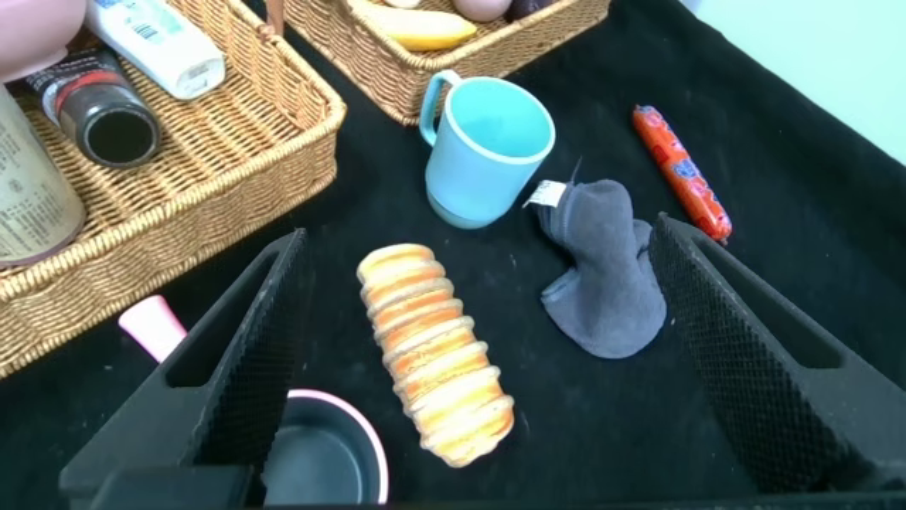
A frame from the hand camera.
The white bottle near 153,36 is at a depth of 13.2 inches.
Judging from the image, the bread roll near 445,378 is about 5.5 inches long.
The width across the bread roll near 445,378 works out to 2.2 inches.
